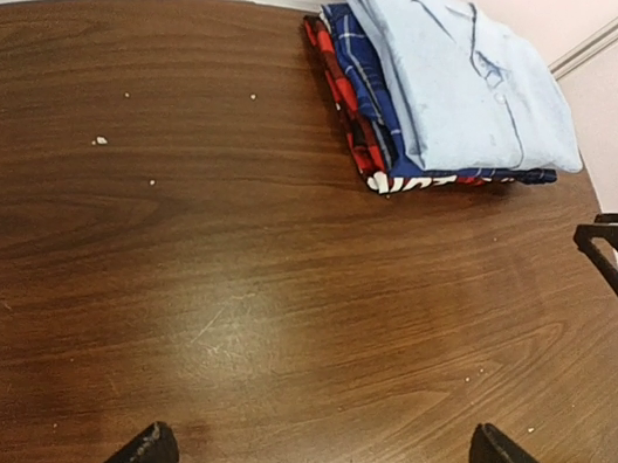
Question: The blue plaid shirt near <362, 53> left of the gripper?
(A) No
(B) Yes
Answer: (A)

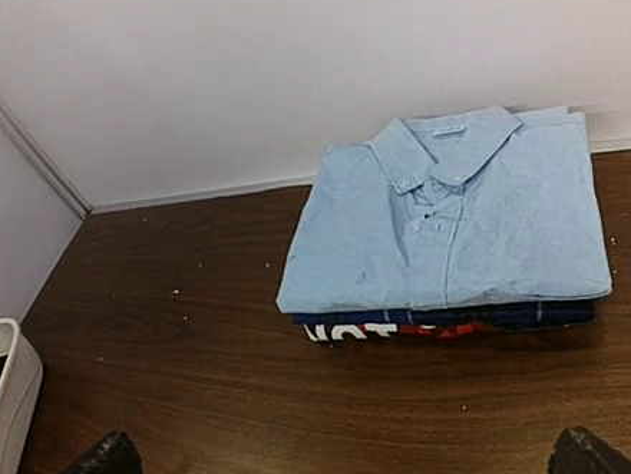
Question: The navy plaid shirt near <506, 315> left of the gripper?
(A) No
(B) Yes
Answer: (A)

